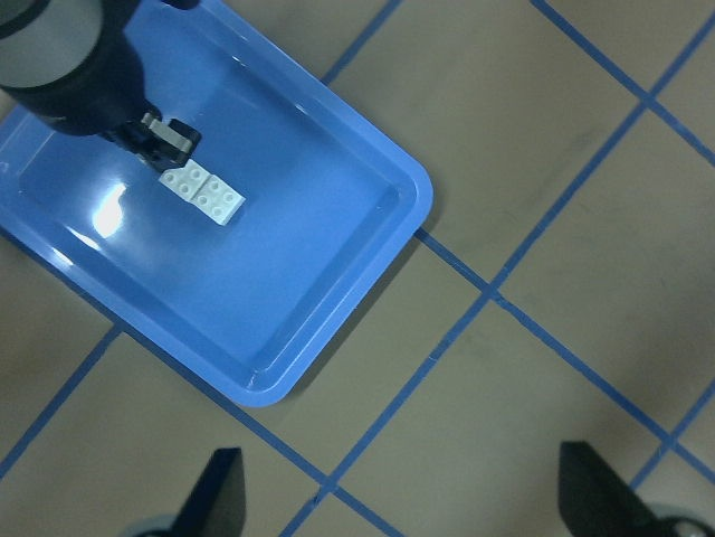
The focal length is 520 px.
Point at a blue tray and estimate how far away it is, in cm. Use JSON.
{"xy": [244, 299], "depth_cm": 48.4}
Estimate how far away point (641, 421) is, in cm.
51.1
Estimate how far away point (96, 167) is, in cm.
47.2
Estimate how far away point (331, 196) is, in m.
0.485
